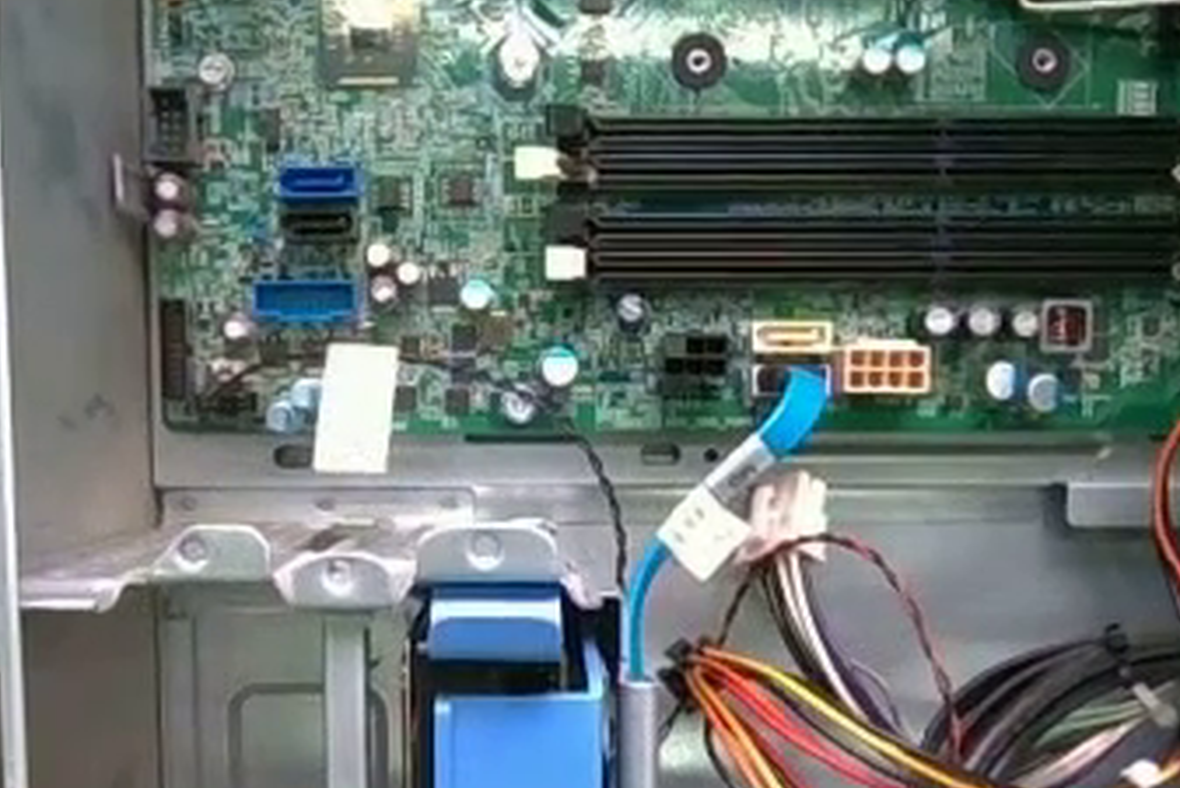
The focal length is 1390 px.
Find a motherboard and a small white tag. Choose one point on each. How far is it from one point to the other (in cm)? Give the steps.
Motherboard: at (600, 68), depth ~ 30.3 cm
Small white tag: at (358, 369), depth ~ 25.5 cm
Gap in the image plane ~ 8.8 cm
Depth gap = 30.3 - 25.5 = 4.8 cm
Distance = sqrt(gap in the image plane**2 + depth gap**2) = sqrt(8.8**2 + 4.8**2) = 10.0 cm
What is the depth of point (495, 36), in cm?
30.4
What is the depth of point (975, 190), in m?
0.302
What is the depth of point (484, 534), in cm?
17.4
